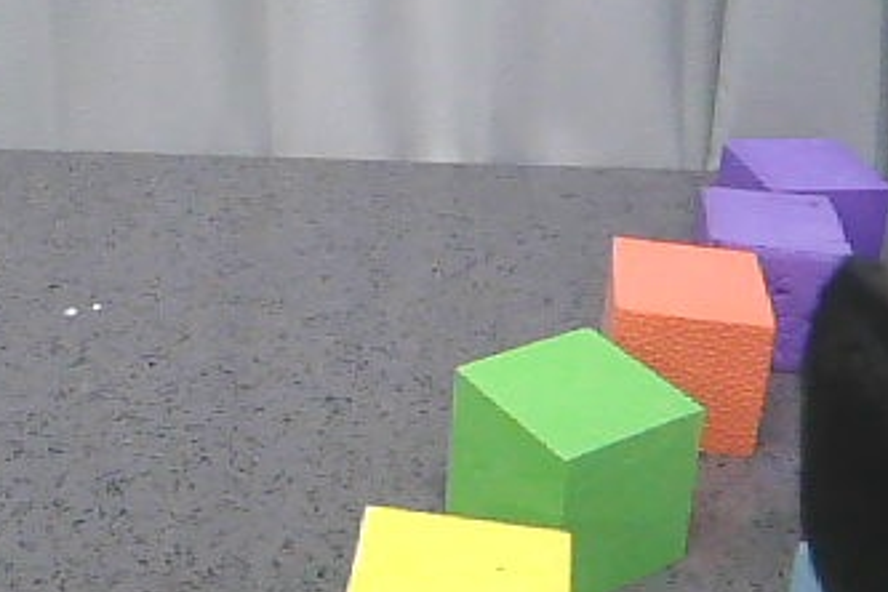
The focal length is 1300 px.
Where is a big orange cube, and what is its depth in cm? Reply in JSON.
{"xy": [689, 310], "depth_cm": 49.7}
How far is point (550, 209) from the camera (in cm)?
71.8
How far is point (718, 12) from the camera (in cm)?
75.1
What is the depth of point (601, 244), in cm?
68.3
